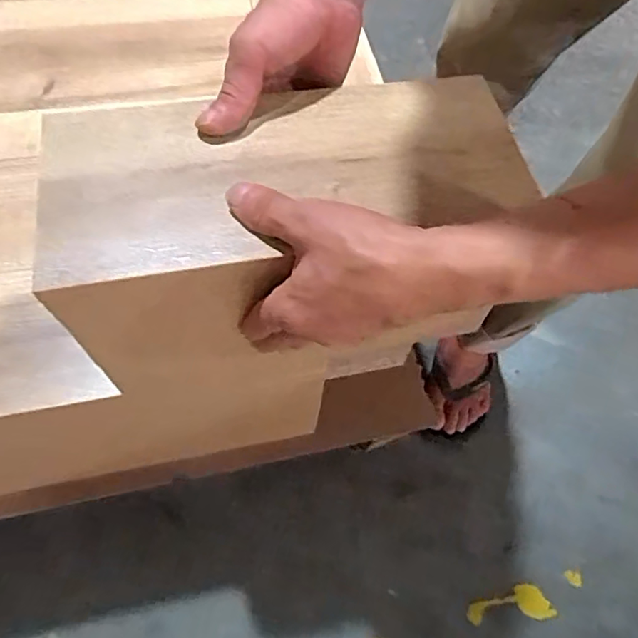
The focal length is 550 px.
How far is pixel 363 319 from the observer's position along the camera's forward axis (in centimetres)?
28.6

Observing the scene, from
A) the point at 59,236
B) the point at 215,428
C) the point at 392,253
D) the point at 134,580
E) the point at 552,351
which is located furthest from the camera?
the point at 552,351

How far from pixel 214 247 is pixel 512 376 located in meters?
0.749

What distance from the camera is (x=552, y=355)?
0.955 m

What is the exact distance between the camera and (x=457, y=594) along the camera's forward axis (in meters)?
0.750

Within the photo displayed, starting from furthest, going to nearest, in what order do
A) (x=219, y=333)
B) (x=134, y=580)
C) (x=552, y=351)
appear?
1. (x=552, y=351)
2. (x=134, y=580)
3. (x=219, y=333)

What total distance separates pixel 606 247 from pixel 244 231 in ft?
0.613

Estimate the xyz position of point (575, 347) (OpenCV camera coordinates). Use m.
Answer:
(0.457, 0.049, 0.964)

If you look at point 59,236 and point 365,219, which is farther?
point 59,236

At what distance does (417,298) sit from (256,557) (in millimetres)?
616

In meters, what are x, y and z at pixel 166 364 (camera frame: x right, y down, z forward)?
(-0.113, 0.033, 0.418)

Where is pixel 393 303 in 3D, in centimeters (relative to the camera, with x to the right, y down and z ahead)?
(3.7, -0.8, 27.1)

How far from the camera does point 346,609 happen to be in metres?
0.741

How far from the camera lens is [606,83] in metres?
1.351

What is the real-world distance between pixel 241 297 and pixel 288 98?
14.0cm

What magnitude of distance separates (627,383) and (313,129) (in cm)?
83.2

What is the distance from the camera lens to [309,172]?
0.338 m

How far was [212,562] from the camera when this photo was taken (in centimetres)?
76.7

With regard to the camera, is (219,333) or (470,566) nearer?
(219,333)

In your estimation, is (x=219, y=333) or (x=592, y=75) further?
(x=592, y=75)

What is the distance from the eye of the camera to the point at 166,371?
1.411 ft

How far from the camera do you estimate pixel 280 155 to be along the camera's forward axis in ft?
1.129

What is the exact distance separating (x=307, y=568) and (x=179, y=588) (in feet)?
0.552
